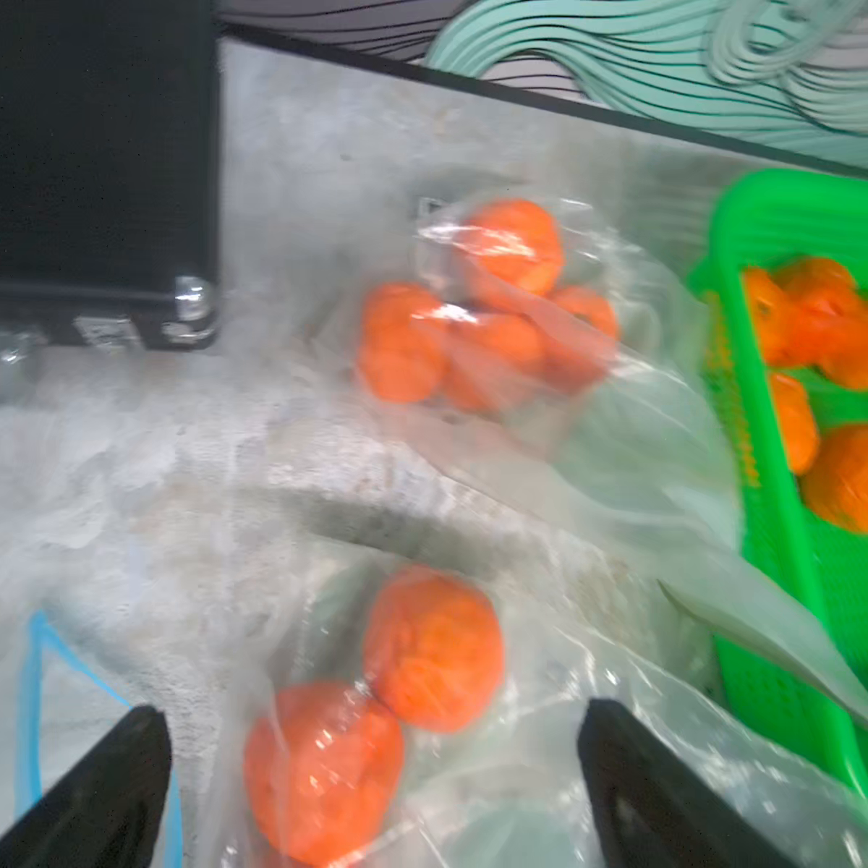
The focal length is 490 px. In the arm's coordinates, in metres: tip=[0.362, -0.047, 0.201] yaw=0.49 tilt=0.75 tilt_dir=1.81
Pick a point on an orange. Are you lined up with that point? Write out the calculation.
Orange: pixel (322, 751)
Spot straight below the gripper: (299, 623)
Gap right in the image ≈ 0.009 m
Gap up in the image ≈ -0.048 m
Image right, in the arm's axes = (cos(yaw), sin(yaw)) = (cos(0.49), sin(0.49)) = (0.882, 0.471)
Image up, in the arm's axes = (-sin(yaw), cos(yaw)) = (-0.471, 0.882)
Move = gap right × image right + gap up × image up = 0.009 × (0.882, 0.471) + (-0.048) × (-0.471, 0.882) = (0.031, -0.038) m
Goal = tip + move = (0.362, -0.047) + (0.031, -0.038) = (0.393, -0.085) m
Length of the move = √(0.031² + (-0.038)²) = 0.049 m
Lined up (within 0.02 m)? 0.049 ≥ 0.02, so no
